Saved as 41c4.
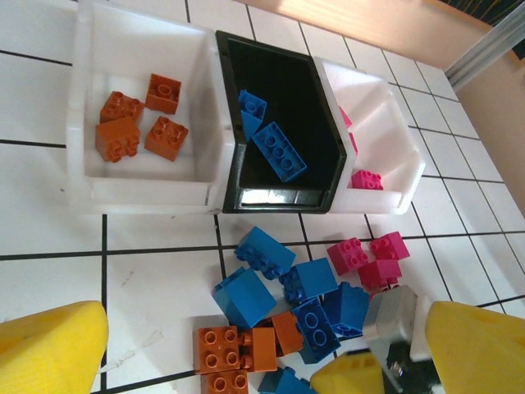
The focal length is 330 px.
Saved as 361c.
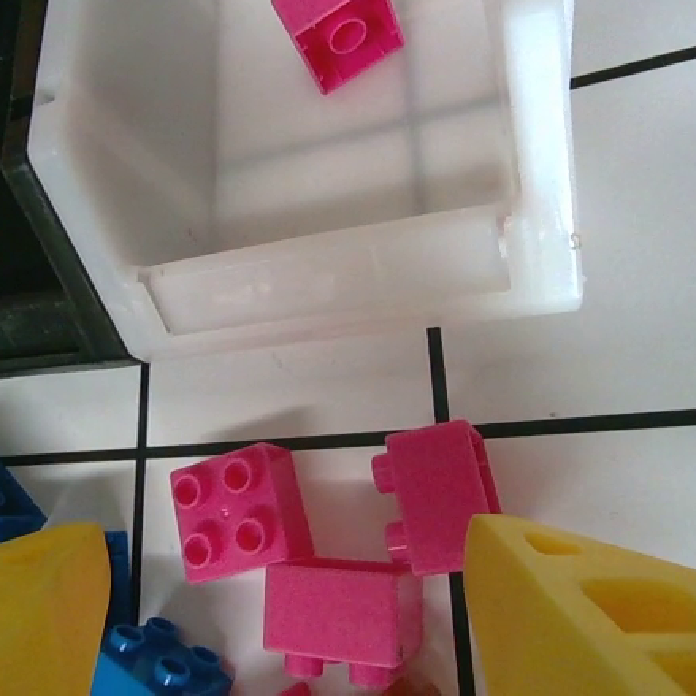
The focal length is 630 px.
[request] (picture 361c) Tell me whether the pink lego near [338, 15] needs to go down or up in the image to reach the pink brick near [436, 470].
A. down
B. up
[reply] A
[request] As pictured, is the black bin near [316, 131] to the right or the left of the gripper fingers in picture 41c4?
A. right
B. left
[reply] A
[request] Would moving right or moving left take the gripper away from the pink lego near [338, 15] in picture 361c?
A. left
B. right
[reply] A
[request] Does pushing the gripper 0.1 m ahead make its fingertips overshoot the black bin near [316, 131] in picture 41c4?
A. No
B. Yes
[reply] A
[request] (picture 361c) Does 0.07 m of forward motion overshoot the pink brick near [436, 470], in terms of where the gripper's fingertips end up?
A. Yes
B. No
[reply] A
